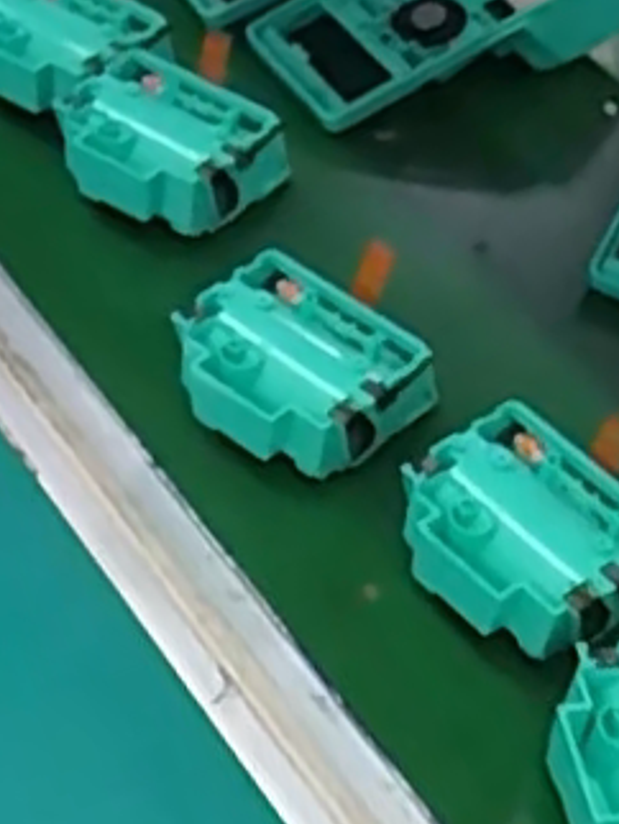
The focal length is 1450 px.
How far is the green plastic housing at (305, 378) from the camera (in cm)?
50.6
